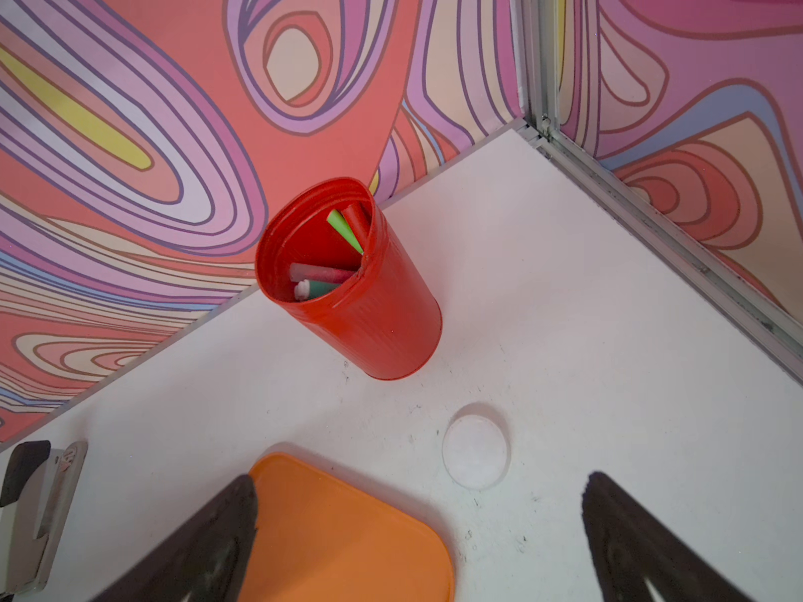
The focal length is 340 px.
In the comparison of the orange tray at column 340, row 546 and the red cup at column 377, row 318, the gripper's nearest is the red cup.
